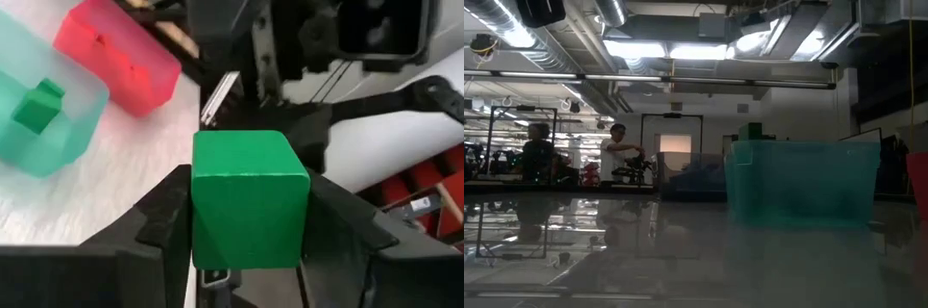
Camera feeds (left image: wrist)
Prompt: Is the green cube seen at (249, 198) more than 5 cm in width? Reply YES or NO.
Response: NO

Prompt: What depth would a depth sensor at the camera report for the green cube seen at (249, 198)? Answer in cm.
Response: 8.3

